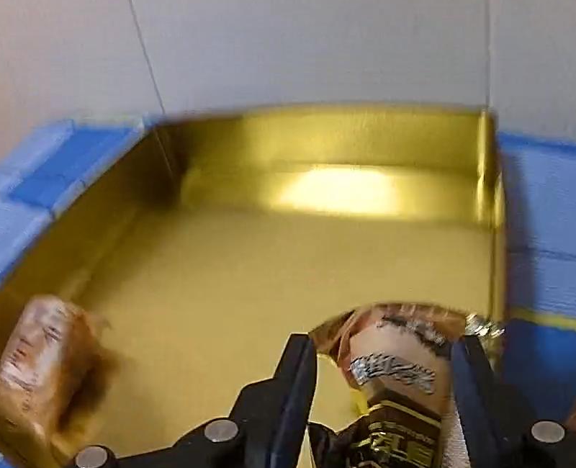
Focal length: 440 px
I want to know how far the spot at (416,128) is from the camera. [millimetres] 281 mm.
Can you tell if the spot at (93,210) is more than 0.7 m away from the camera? Nope.
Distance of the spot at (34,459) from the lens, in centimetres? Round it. 19 cm.
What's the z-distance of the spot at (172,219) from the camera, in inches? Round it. 13 in.
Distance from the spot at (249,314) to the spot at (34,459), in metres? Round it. 0.15 m.
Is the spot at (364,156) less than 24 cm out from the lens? Nope.
